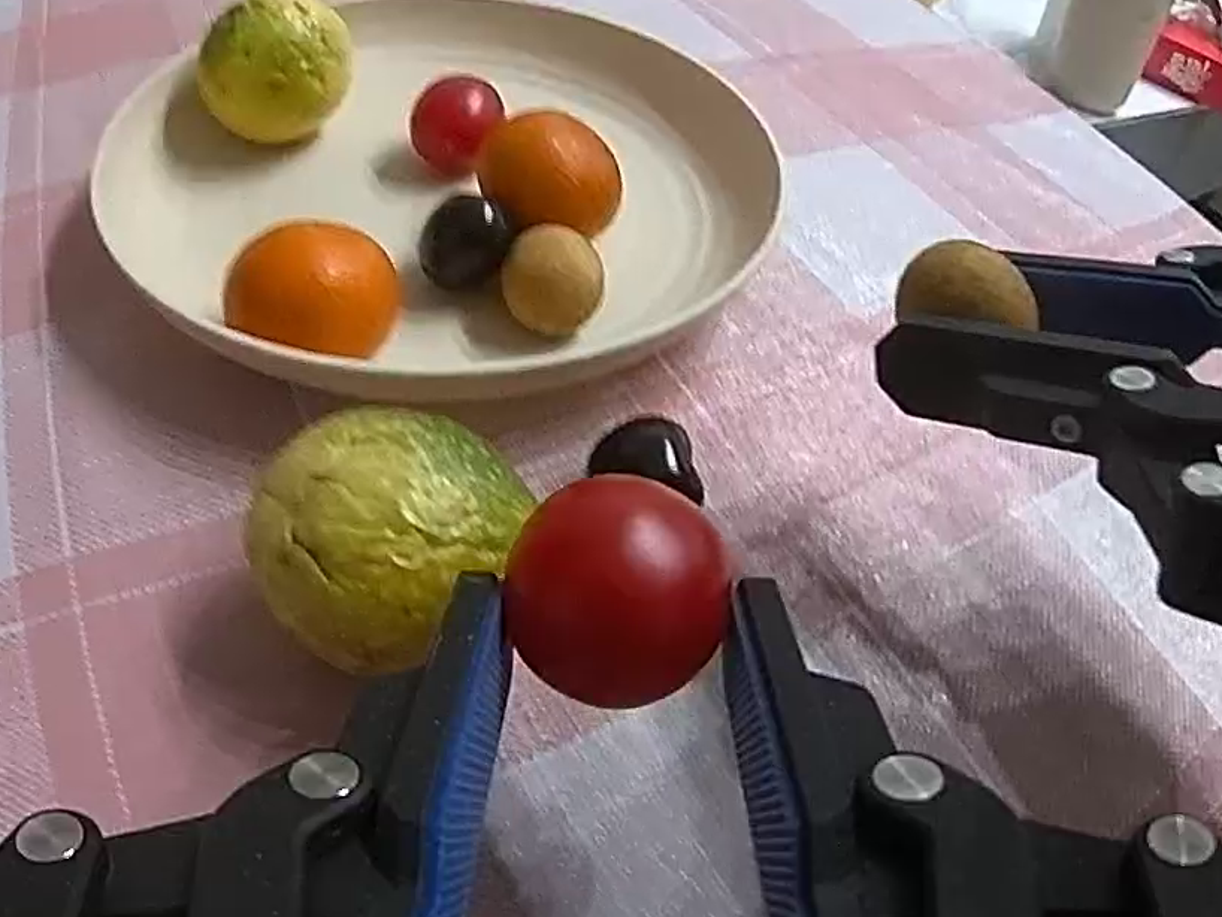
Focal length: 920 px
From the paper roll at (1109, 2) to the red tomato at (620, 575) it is 646 millimeters.
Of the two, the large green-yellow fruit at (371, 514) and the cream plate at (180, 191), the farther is the cream plate.
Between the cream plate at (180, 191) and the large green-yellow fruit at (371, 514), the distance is 164 millimeters.
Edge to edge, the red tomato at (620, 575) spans 29 millimeters.
